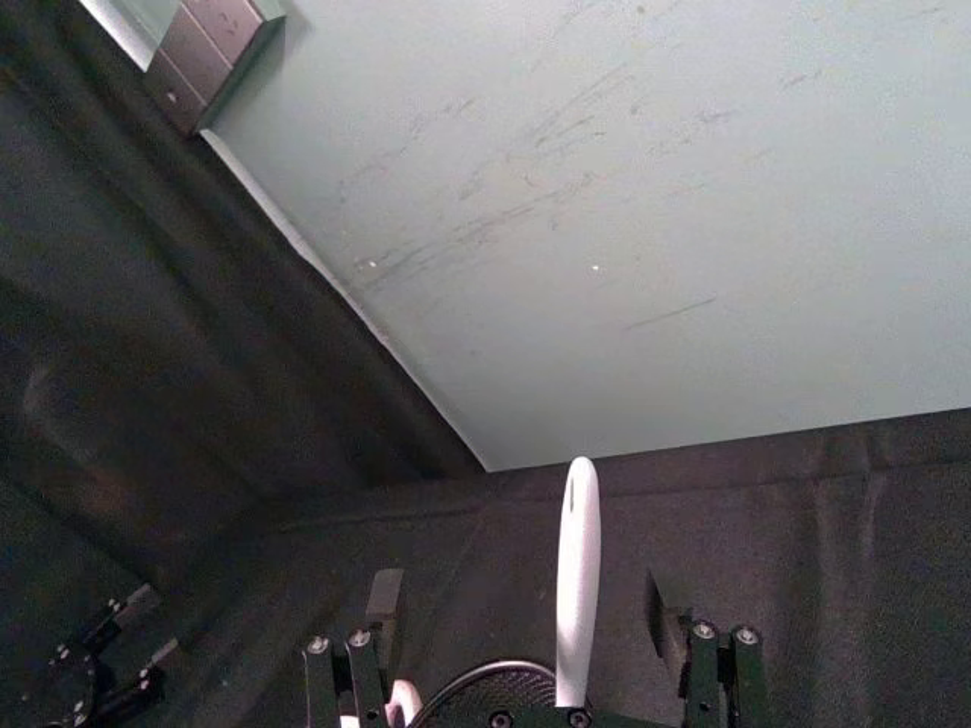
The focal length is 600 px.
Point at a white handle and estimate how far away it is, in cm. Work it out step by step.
Pixel: (578, 572)
Opposite edges: (557, 581), (598, 583)
Apparent span = sqrt((598 - 557)^2 + (583 - 581)^2) = 41 px
True span ≈ 1.1 cm
Depth = focal length * true span / apparent span = 600 * 1.1 / 41 = 16.1 cm
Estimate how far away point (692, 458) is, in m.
0.40
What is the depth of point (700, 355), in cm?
75.2
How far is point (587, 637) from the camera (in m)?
0.17
